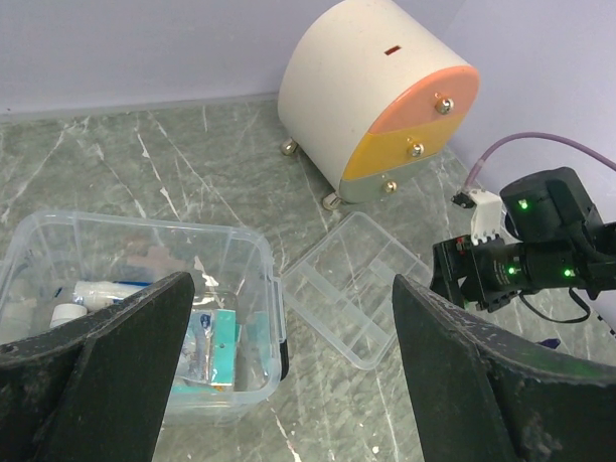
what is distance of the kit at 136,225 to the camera Roughly 363mm from the viewpoint.
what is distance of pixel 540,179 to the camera Roughly 394mm from the viewpoint.
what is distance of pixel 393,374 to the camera Roughly 488mm from the viewpoint.
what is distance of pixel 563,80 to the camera Roughly 693mm from the viewpoint.
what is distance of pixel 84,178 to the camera Roughly 505mm from the viewpoint.
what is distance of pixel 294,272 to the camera Roughly 529mm from the viewpoint.
